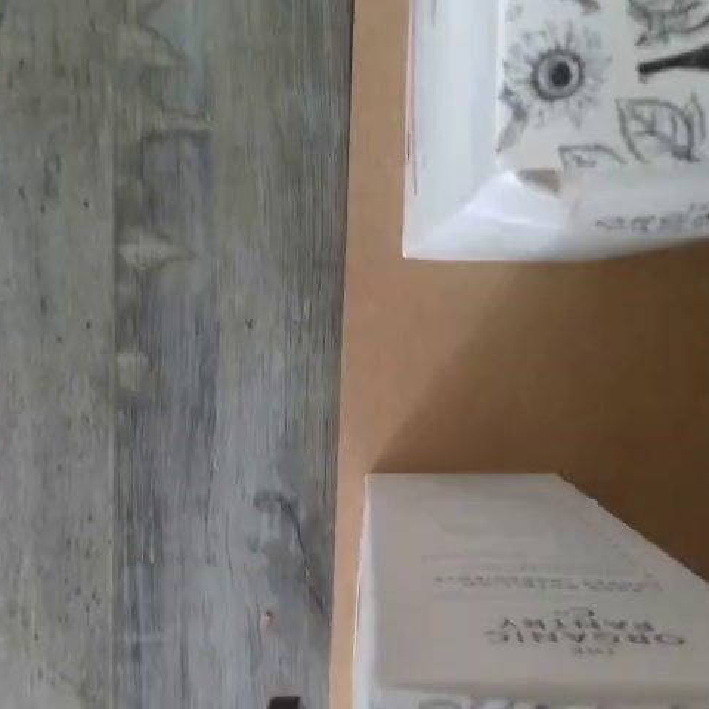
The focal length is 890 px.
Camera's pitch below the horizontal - 87 degrees
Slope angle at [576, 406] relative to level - 4 degrees
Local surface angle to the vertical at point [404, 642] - 1 degree
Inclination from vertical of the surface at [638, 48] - 78 degrees
